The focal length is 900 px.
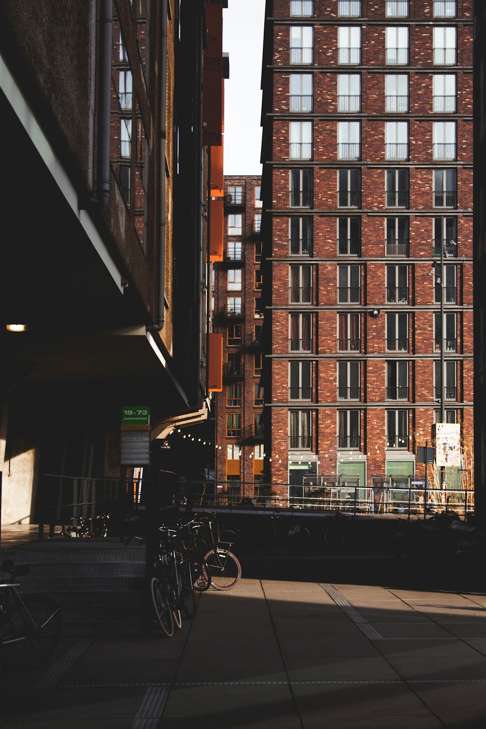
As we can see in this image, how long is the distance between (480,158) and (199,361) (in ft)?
40.1

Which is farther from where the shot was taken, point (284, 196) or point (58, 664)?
point (284, 196)

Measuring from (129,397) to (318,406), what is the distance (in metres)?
29.0

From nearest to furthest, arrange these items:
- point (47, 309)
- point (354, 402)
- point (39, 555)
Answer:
point (39, 555) → point (47, 309) → point (354, 402)

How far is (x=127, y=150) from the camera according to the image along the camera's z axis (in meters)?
12.7

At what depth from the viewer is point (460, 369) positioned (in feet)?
180

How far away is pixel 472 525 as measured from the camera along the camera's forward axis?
18969mm

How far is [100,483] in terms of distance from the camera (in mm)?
28812

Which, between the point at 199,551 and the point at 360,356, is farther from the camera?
the point at 360,356

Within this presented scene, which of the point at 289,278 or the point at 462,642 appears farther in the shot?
the point at 289,278

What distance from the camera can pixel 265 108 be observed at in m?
62.2

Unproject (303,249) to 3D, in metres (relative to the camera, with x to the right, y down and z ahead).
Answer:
(3.72, -7.16, 55.88)

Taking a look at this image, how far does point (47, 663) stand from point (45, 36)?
5.93 meters

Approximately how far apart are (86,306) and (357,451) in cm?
4143

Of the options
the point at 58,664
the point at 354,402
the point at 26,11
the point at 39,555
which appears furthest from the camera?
the point at 354,402

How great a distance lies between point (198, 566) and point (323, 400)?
39988mm

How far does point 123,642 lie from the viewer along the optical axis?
10.3 m

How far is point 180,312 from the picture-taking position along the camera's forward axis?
24.5m

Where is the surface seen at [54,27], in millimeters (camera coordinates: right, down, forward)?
(-1554, -2774, 7410)

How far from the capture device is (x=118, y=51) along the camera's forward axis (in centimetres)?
1177

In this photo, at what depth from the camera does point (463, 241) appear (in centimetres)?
5506

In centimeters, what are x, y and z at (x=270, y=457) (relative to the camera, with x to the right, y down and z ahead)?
(167, 565, 5466)

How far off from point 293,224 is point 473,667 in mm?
48649
